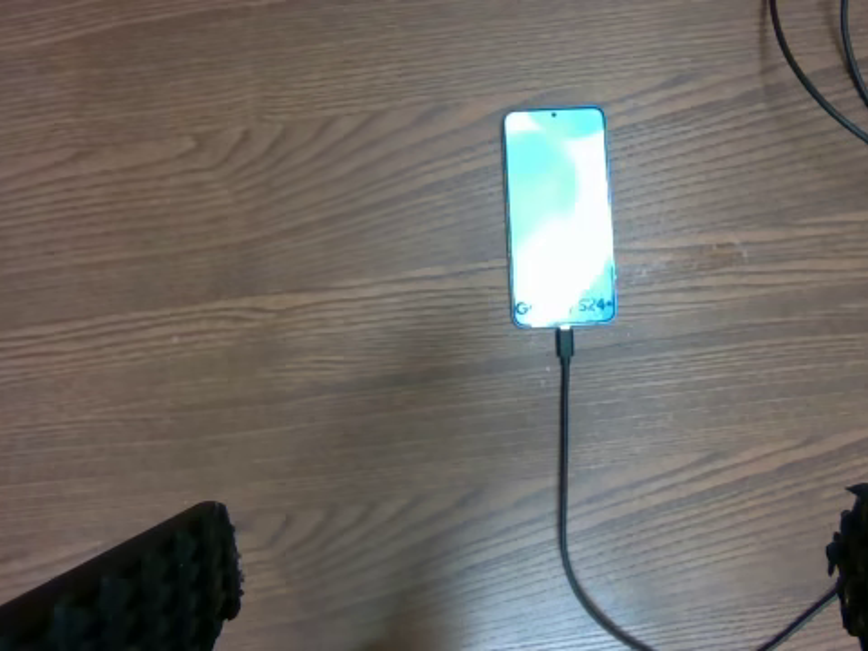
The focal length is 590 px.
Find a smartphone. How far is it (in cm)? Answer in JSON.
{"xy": [559, 207], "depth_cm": 42.5}
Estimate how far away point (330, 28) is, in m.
0.426
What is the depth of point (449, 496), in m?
0.434
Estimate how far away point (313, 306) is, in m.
0.428
